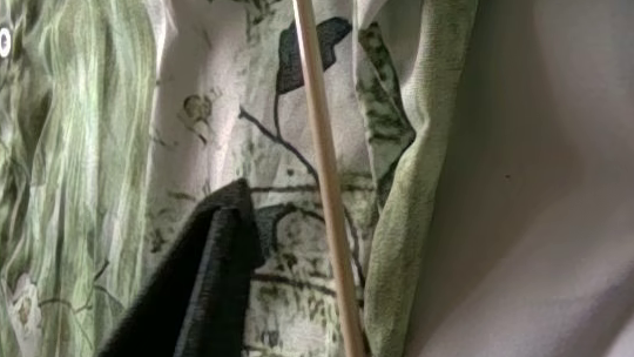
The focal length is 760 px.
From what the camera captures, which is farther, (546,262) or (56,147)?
(56,147)

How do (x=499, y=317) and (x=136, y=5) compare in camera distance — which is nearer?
(x=499, y=317)

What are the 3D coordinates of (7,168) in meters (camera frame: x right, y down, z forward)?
(-0.133, -0.003, 0.353)

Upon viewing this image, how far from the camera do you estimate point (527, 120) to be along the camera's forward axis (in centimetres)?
12.0

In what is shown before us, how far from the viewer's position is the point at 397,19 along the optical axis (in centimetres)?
13.5

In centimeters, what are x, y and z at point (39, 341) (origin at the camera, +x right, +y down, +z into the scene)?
(-11.5, 6.9, 33.2)

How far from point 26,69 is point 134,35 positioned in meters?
0.128

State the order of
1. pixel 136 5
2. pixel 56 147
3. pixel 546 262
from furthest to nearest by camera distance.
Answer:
pixel 56 147
pixel 136 5
pixel 546 262

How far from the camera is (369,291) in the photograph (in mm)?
148

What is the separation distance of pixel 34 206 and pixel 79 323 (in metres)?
0.063

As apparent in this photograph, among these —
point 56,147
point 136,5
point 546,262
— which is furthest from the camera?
point 56,147

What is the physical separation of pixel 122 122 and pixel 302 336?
4.12 inches

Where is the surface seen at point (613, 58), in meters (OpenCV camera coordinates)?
(0.043, -0.018, 0.106)

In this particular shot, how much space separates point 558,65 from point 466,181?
28 mm

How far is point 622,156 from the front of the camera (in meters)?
0.106

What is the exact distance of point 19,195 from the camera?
0.350 metres

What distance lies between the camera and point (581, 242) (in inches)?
4.39

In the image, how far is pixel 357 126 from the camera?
15.4cm

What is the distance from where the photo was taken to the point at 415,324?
0.472 feet

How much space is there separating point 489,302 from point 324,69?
2.44 inches

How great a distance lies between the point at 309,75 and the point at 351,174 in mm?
22

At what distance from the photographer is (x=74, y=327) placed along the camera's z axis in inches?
12.06
